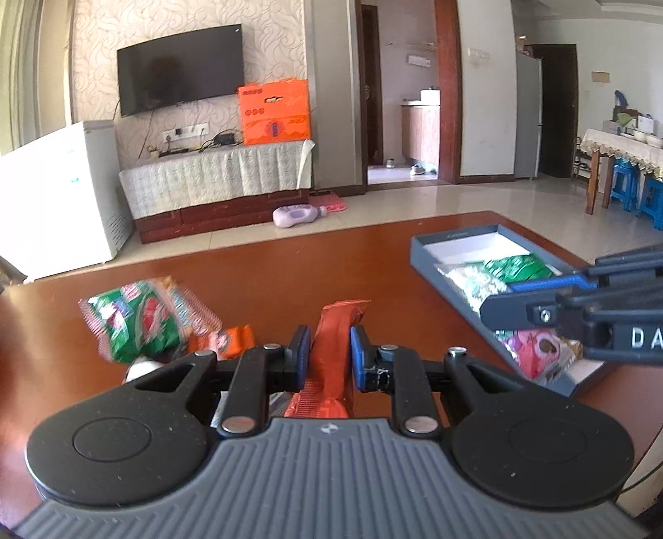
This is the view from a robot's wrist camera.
Question: From where the camera stands, is the spot at (x=537, y=213) or the spot at (x=508, y=132) closer?
Answer: the spot at (x=537, y=213)

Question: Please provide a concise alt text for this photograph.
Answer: A robotic gripper holds a red packet above a brown table in a living room.

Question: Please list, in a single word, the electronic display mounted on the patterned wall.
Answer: Television

Question: The point at pixel (x=372, y=257) vs the spot at (x=508, y=66): is the first one farther from the camera?
Answer: no

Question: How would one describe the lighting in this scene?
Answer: Bright indoor lighting

